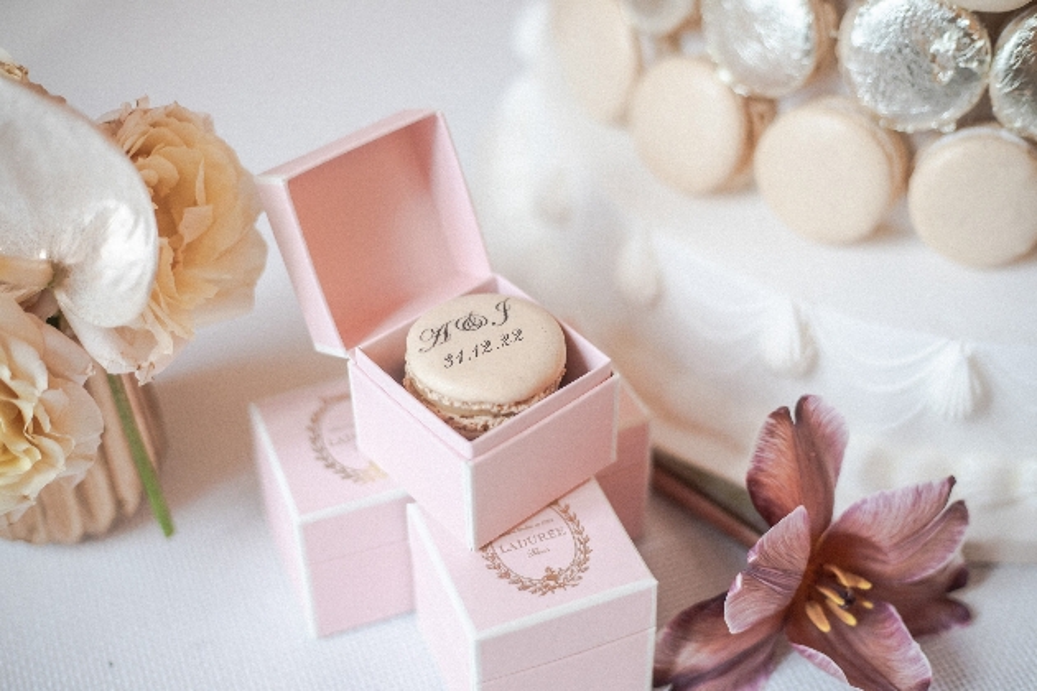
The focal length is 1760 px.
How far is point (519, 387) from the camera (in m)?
0.451
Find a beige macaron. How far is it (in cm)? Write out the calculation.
Pixel: (483, 359)
Opposite edges: (404, 377), (563, 341)
Size in pixels = sqrt((563 - 404)^2 + (377 - 341)^2) = 163 px
Real size ≈ 4.3 cm
Distance from the camera = focal length * real size / size in pixels = 1760 * 4.3 / 163 = 46.4 cm
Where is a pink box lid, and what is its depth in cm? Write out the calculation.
Pixel: (376, 229)
Opposite edges: (316, 347), (435, 114)
Size in pixels = sqrt((435 - 316)^2 + (347 - 114)^2) = 262 px
Real size ≈ 7.4 cm
Distance from the camera = focal length * real size / size in pixels = 1760 * 7.4 / 262 = 49.7 cm
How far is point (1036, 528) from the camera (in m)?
0.487
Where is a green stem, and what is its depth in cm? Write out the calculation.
Pixel: (140, 456)
Opposite edges: (112, 375), (170, 535)
Size in pixels = sqrt((170 - 112)^2 + (535 - 375)^2) = 170 px
Real size ≈ 4.8 cm
Distance from the camera = focal length * real size / size in pixels = 1760 * 4.8 / 170 = 49.7 cm
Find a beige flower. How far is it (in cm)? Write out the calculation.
Pixel: (185, 234)
Opposite edges: (168, 362), (198, 115)
Size in pixels = sqrt((198 - 168)^2 + (362 - 115)^2) = 249 px
Real size ≈ 6.5 cm
Distance from the camera = focal length * real size / size in pixels = 1760 * 6.5 / 249 = 45.9 cm
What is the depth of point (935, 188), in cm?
45.8
